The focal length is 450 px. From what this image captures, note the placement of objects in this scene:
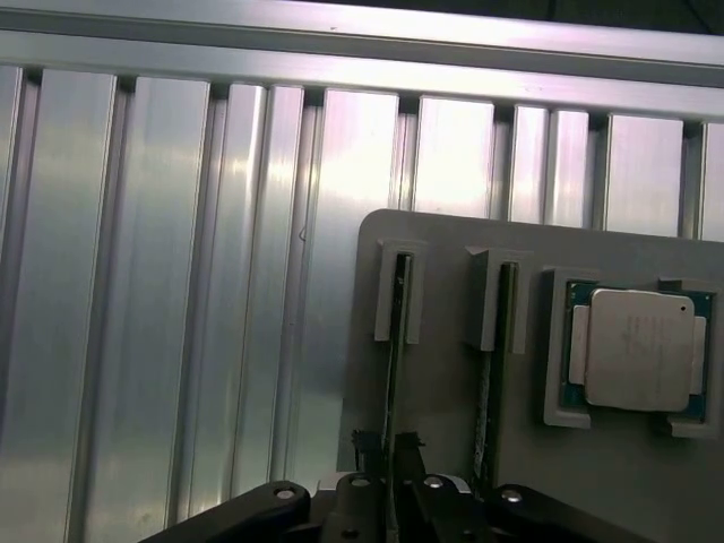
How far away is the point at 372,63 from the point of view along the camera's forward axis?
187mm

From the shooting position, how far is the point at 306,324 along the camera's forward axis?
0.588 feet

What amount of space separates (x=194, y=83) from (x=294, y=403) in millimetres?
140

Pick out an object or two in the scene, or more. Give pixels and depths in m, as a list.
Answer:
- square silver processor chip [639,350]: 0.159 m
- ram [395,328]: 0.152 m
- ribbed aluminium table [171,284]: 0.183 m
- grey holder plate [441,454]: 0.170 m

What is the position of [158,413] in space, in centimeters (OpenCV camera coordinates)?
(-8.2, 5.6, 18.0)

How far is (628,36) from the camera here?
186mm

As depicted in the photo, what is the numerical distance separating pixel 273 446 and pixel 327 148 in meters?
0.123

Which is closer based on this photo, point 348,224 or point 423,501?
point 423,501

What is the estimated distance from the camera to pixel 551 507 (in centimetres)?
9.5

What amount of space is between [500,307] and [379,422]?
6.4cm

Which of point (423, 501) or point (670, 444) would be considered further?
point (670, 444)

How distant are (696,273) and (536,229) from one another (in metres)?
0.066

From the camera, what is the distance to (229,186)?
185mm

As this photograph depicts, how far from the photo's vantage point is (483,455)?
0.522 feet

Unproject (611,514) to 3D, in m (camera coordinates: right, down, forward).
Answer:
(0.096, 0.091, 0.169)

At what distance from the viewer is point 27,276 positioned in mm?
182

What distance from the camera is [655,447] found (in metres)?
0.170
